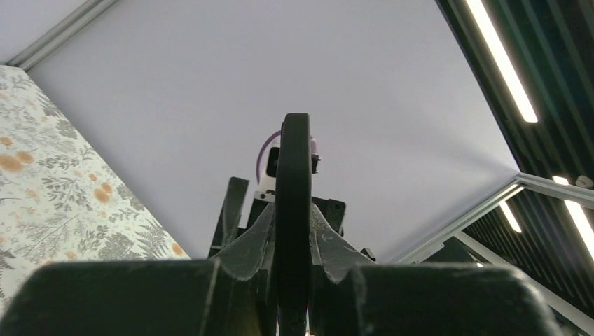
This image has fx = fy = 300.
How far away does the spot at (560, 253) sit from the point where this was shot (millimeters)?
3158 millimeters
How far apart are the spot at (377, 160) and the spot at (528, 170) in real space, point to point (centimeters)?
284.0 centimeters
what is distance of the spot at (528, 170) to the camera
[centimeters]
287.3 centimeters
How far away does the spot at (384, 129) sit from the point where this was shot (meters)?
0.833 meters
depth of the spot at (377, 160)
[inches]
33.6 inches
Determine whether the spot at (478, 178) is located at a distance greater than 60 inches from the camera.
no
